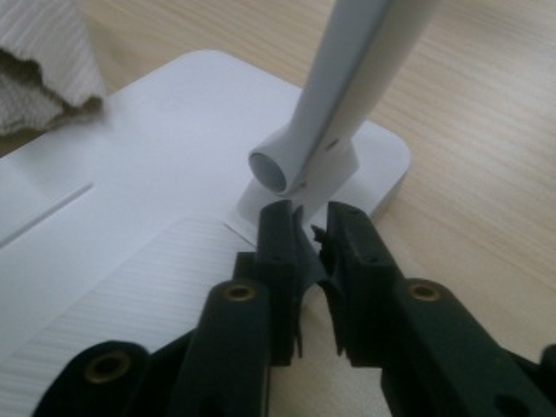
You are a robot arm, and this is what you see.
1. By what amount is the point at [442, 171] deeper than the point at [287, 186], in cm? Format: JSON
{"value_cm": 8}
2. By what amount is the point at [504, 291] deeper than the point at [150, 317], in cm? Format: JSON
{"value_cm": 3}
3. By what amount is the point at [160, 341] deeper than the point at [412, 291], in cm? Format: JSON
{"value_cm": 2}
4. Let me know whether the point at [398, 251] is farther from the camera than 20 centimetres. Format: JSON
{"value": false}
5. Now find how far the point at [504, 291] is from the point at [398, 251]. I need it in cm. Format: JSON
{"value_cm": 4}
